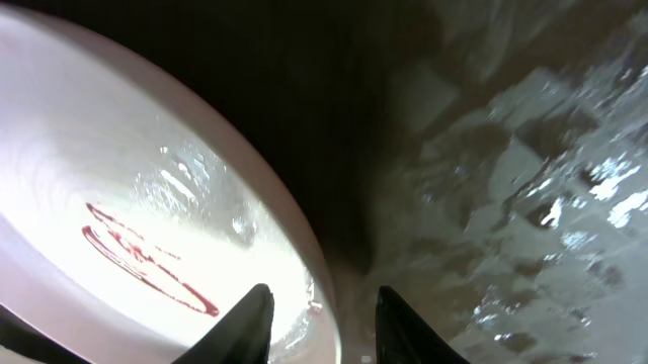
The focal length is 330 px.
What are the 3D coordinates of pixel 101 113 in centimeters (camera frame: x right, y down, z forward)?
(-6.3, -1.9, 9.4)

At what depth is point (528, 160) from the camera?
0.073 meters

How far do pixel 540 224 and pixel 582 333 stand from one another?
1.70 inches

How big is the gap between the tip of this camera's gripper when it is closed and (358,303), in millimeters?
28

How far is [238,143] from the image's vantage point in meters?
0.080

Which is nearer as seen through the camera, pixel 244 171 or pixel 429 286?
pixel 244 171

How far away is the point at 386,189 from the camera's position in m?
0.088

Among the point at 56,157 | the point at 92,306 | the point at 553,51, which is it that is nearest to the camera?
the point at 553,51

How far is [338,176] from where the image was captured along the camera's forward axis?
3.55 inches

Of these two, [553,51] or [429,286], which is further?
[429,286]

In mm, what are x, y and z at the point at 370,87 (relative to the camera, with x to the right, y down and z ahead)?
(11, -21, 74)

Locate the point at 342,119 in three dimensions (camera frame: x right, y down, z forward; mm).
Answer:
(5, -15, 81)

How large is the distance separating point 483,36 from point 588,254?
0.199 ft

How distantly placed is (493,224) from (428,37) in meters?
0.050

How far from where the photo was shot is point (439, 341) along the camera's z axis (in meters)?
0.062

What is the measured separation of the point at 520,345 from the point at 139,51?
0.145 metres

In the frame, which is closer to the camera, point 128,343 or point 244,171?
point 244,171

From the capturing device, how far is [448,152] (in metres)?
0.077

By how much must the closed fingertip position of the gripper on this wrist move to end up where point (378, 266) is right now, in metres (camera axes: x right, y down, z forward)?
(0.018, -0.008, 0.010)

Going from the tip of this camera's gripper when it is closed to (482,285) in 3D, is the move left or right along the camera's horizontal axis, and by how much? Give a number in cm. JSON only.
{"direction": "right", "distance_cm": 4.8}

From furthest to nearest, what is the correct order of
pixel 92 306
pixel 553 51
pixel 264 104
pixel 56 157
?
1. pixel 92 306
2. pixel 56 157
3. pixel 264 104
4. pixel 553 51

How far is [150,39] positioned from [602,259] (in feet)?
0.415

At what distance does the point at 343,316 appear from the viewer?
125 mm

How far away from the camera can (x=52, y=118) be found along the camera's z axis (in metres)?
0.102

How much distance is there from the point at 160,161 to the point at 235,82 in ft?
0.115

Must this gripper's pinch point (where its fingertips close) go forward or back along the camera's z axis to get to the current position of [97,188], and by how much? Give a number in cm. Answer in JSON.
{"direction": "forward", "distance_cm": 2.1}

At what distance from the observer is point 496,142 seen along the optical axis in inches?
2.85
